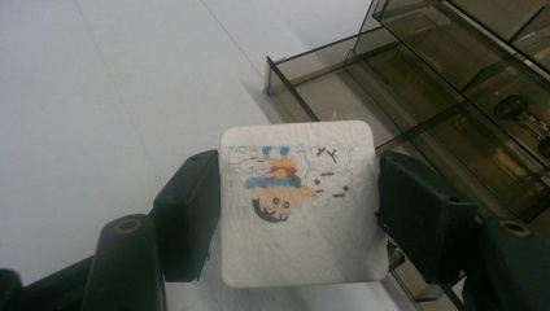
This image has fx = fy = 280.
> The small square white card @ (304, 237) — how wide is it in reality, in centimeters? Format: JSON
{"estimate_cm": 4.9}
